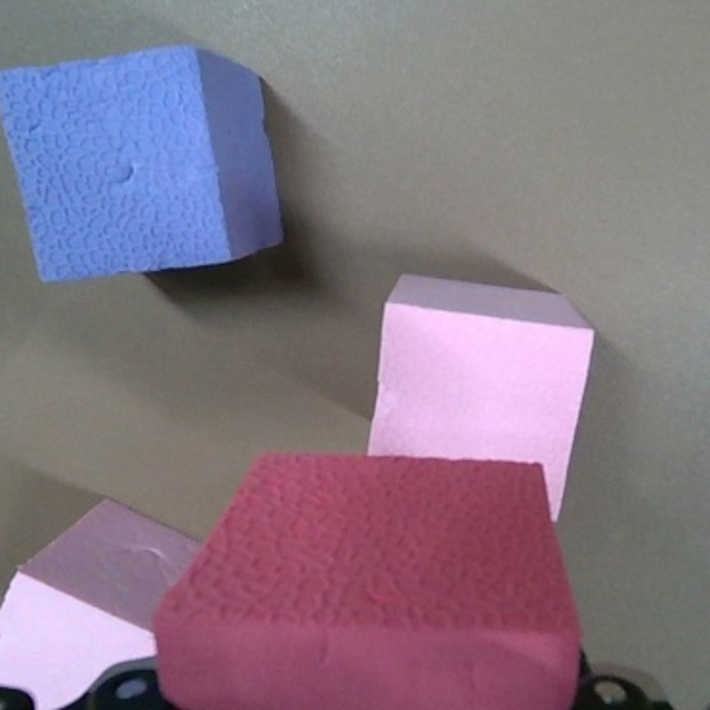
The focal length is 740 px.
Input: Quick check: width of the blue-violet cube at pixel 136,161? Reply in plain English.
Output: The true width of the blue-violet cube at pixel 136,161 is 7.8 centimeters.
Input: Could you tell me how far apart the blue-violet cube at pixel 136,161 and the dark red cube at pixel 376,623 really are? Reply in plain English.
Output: The actual distance between the blue-violet cube at pixel 136,161 and the dark red cube at pixel 376,623 is close to 15.9 centimeters.
